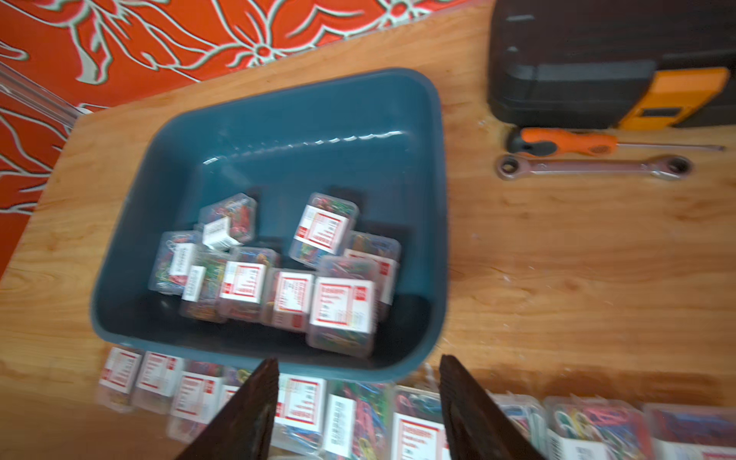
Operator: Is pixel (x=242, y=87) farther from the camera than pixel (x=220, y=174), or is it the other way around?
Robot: pixel (x=242, y=87)
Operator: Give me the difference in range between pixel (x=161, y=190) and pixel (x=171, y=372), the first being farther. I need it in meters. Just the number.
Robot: 0.065
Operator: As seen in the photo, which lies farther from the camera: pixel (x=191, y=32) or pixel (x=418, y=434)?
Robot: pixel (x=191, y=32)
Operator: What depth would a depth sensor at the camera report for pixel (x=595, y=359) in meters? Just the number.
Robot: 0.189
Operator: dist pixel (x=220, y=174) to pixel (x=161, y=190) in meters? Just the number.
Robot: 0.072
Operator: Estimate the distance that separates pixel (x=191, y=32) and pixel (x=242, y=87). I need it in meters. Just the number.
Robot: 0.116
